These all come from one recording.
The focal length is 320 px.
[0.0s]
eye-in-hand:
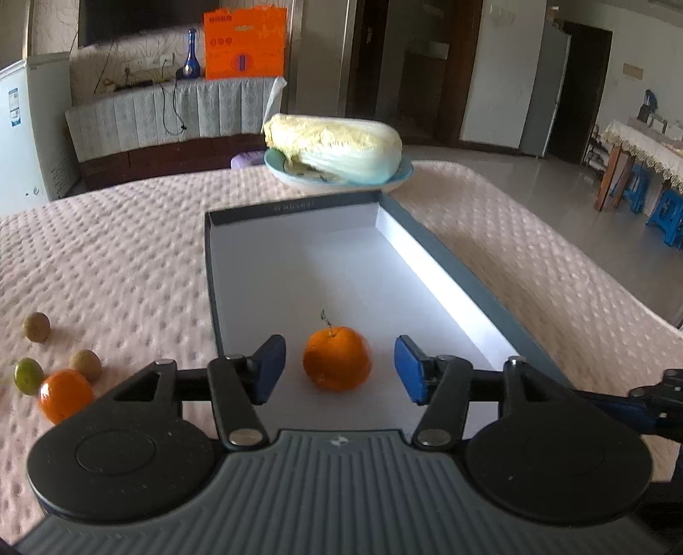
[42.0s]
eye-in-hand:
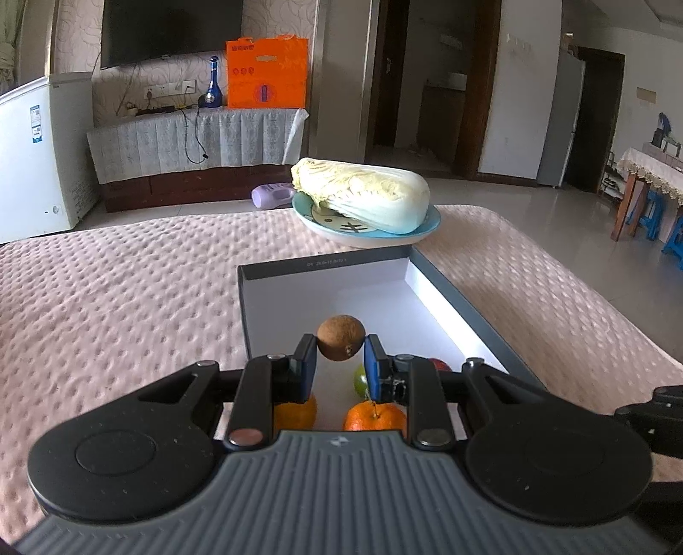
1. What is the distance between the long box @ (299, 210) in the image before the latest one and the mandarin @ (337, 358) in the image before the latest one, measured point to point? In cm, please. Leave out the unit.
18.1
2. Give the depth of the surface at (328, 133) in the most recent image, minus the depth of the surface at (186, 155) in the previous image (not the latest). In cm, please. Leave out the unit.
48.0
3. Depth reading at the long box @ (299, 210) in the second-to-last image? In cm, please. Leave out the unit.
29.0
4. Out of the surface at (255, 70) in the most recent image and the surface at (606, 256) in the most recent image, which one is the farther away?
surface at (606, 256) in the most recent image
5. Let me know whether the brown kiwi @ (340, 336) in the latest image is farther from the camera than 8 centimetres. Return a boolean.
true
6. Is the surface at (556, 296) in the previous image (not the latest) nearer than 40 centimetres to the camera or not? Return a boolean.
true
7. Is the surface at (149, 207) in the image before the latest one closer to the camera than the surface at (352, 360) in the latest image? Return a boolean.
false
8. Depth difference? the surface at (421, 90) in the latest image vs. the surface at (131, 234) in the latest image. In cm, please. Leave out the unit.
261.5
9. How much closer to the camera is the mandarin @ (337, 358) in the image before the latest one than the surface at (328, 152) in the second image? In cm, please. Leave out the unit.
187.6
